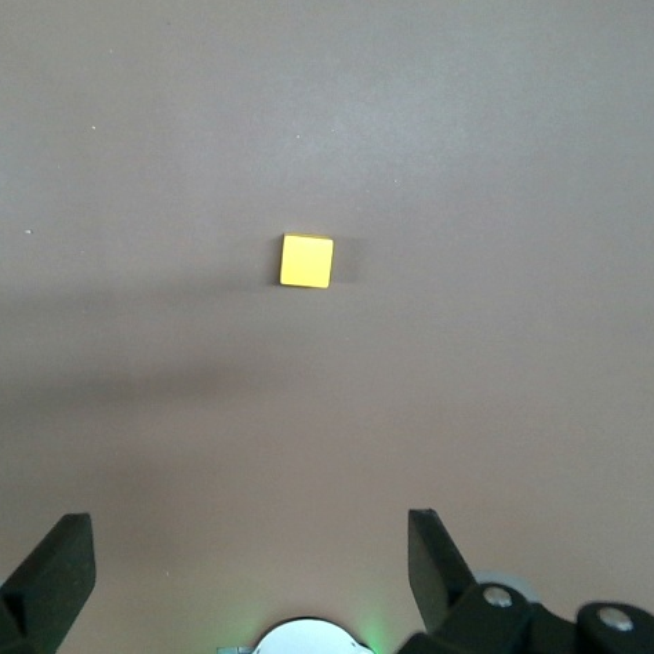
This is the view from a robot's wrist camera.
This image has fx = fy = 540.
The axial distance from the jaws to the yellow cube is 38.9 cm.
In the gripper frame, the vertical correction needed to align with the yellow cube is 7.4 cm up.
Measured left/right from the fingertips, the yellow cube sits 3.4 cm to the right.
